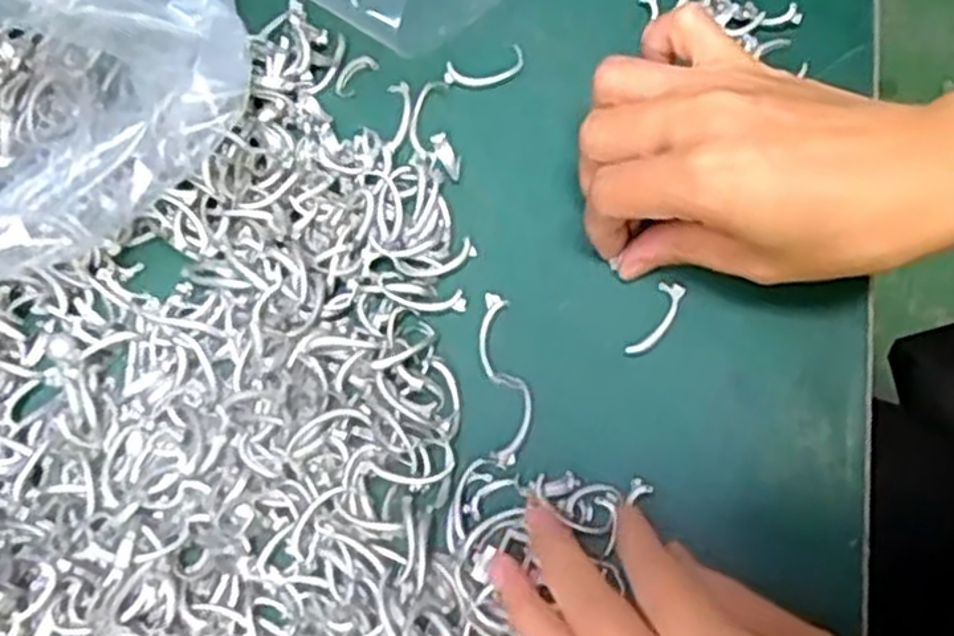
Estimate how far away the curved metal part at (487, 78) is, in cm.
35.6
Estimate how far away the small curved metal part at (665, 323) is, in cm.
32.9
